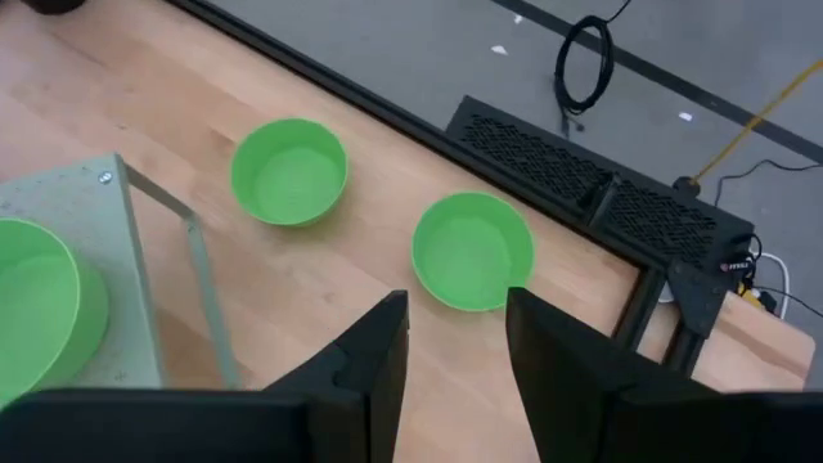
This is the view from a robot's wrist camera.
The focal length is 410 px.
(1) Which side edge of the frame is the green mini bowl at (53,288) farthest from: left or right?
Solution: Right
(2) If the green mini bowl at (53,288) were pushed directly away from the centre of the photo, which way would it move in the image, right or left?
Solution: Left
